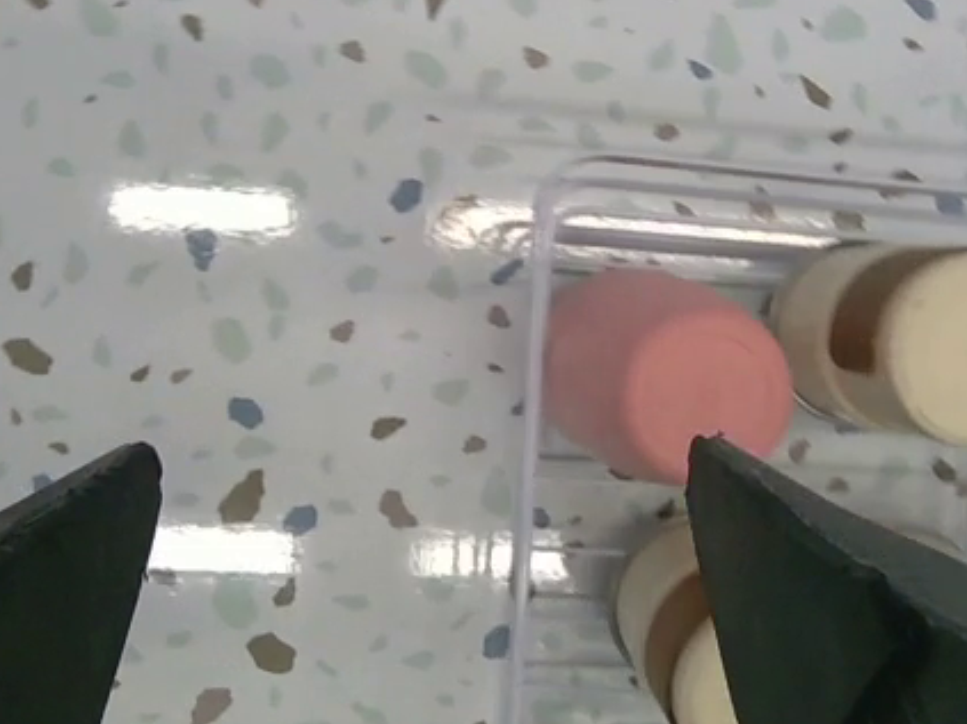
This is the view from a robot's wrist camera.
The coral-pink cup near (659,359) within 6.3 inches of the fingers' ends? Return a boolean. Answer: True
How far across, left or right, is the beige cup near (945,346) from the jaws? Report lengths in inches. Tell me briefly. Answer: Something like 6.3 inches to the right.
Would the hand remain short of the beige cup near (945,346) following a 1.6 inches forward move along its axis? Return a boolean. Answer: True
